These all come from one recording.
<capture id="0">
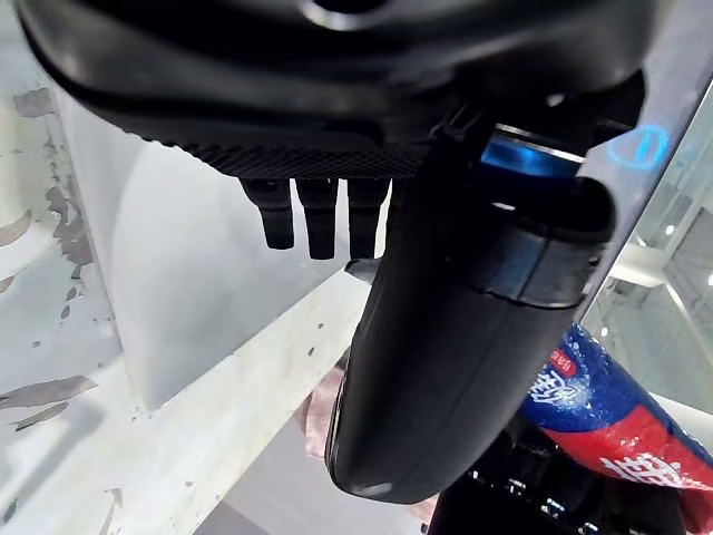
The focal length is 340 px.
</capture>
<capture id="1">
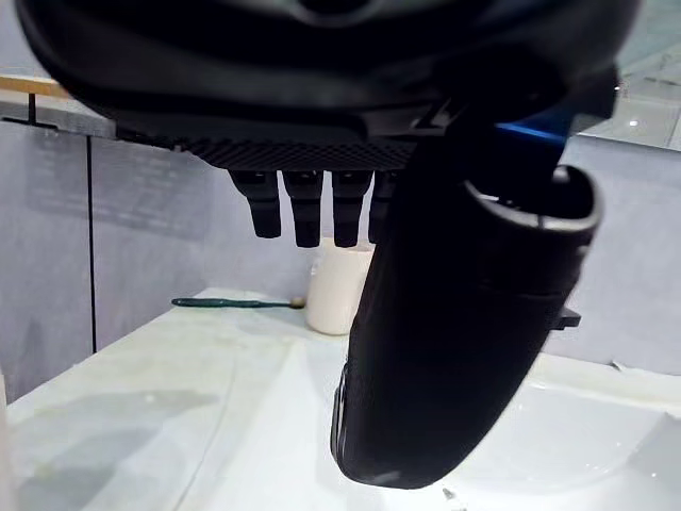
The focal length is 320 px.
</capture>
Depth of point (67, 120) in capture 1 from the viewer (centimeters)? 41.3
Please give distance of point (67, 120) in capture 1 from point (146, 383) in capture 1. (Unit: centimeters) 35.8
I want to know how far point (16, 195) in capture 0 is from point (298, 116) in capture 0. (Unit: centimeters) 15.1
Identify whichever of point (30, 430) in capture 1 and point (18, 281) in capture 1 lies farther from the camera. point (18, 281) in capture 1
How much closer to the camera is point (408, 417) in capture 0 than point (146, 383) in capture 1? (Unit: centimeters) 24.5
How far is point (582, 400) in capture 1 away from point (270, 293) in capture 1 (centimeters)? 47.4
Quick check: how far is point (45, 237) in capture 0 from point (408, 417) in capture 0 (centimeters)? 17.4
